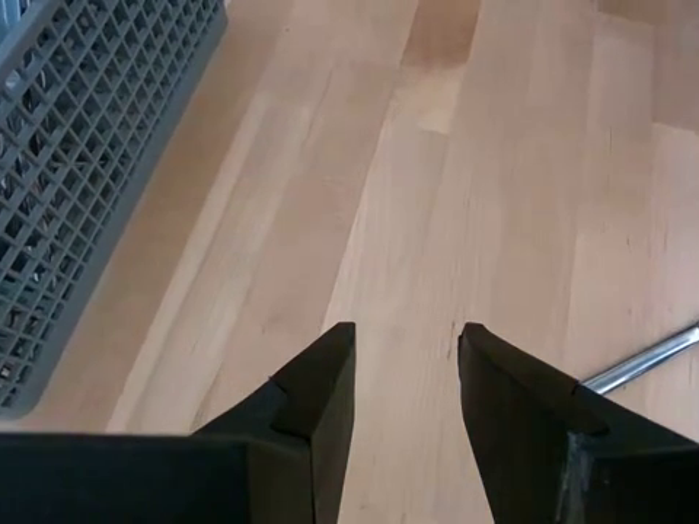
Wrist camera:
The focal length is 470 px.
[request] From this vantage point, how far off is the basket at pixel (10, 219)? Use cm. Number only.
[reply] 20.4
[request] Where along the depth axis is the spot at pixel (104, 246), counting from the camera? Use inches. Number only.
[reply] 10.7
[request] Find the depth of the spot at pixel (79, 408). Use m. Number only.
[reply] 0.248
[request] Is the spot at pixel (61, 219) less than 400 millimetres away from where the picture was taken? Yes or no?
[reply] Yes
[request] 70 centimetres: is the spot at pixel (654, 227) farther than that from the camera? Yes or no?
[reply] No
